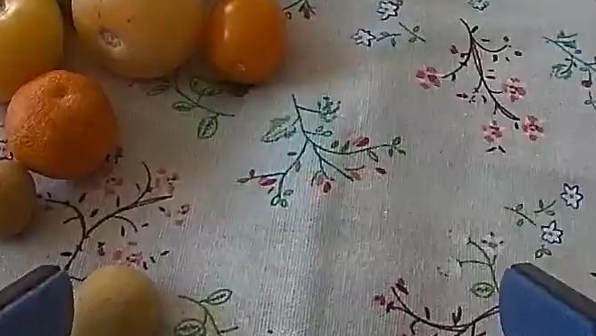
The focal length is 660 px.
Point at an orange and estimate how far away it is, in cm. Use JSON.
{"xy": [62, 128], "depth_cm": 20.1}
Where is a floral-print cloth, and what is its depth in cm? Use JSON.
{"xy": [579, 45], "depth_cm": 26.5}
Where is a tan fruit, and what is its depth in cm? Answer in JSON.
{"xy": [136, 1], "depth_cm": 21.5}
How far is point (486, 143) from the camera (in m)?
0.233
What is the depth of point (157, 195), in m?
0.218
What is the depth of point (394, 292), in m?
0.198
